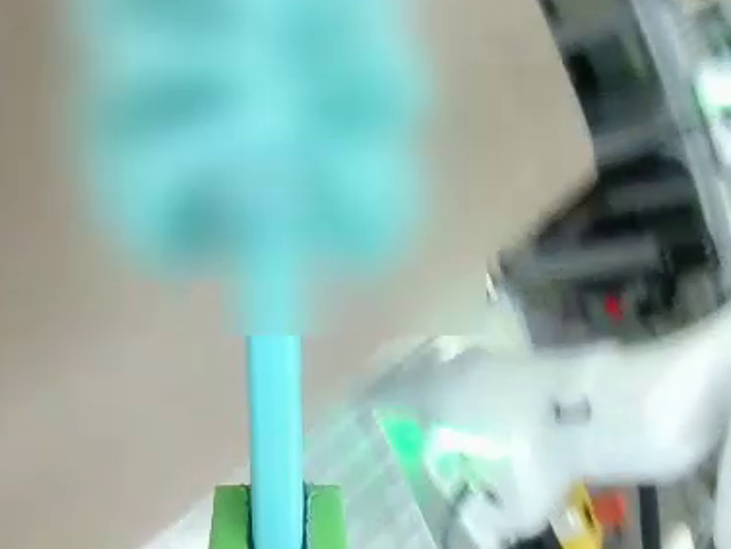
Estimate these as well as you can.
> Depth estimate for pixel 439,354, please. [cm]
69.2 centimeters
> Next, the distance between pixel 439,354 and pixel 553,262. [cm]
122.0 centimeters
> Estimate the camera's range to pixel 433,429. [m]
0.655 meters
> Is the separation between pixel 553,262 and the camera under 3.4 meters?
yes
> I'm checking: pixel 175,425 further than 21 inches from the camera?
no
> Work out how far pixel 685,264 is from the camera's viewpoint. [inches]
62.1 inches
